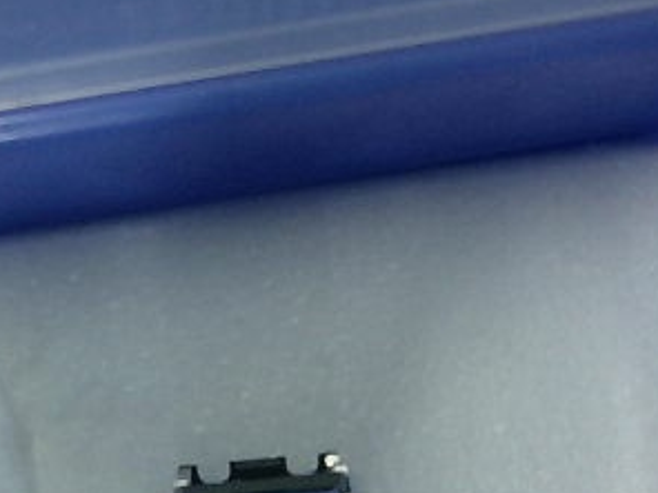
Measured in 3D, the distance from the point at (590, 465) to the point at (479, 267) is 2 inches.
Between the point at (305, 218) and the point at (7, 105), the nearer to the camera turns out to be the point at (7, 105).
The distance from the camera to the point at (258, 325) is 7 inches.
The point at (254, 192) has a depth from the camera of 7 inches.
